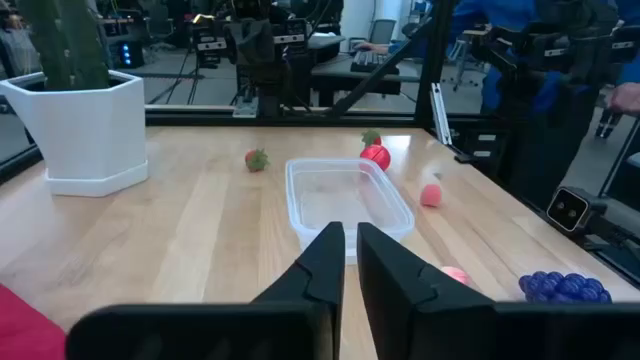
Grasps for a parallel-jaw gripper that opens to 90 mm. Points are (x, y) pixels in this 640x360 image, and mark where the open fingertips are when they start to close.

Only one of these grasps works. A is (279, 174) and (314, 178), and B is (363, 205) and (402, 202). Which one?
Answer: B

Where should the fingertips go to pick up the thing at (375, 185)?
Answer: [[268, 204], [309, 205]]

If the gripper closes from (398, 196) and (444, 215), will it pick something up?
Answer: No

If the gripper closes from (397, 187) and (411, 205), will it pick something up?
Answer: No

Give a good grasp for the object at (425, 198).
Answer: [[412, 195], [447, 203]]

